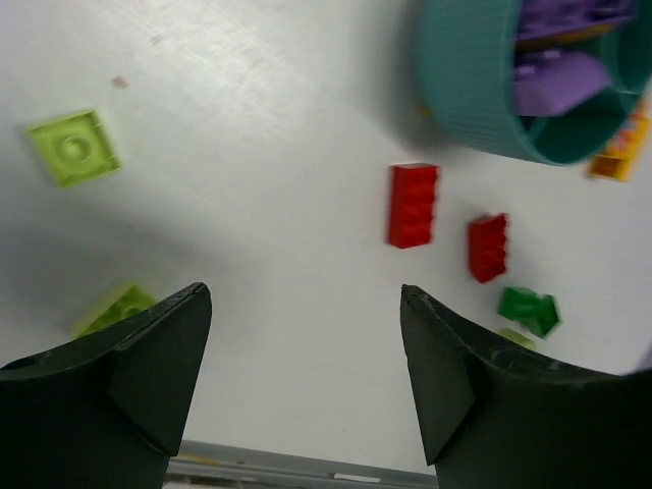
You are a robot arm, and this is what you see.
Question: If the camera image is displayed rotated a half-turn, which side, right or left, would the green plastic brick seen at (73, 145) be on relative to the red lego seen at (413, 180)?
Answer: right

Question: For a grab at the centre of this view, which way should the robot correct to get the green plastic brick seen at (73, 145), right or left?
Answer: left

